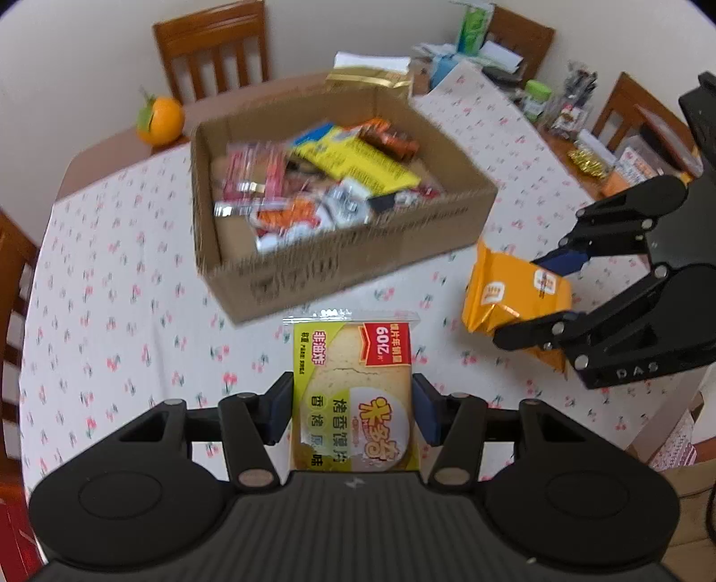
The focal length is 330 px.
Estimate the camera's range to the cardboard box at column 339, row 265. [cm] 26.0cm
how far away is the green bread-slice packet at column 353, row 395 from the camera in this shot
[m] 0.138m
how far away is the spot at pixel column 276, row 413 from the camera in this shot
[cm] 10.9cm
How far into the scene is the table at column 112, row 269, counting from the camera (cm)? 30.2cm
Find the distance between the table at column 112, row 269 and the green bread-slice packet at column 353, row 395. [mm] 327mm
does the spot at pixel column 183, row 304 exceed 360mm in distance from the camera Nope
